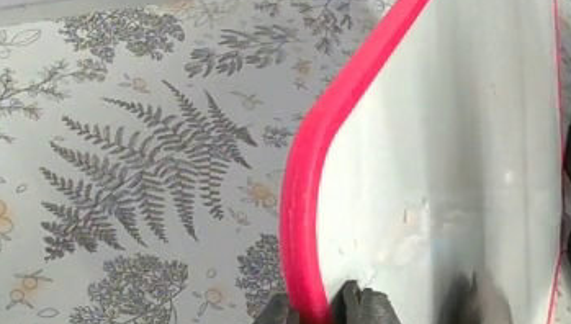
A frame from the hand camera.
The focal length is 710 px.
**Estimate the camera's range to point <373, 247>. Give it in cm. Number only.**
15

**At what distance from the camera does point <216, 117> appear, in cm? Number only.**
46

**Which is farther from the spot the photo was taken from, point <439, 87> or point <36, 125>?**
point <36, 125>

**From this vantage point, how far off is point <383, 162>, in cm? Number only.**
16

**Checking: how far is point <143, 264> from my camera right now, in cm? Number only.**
38

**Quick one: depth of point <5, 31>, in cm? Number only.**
43

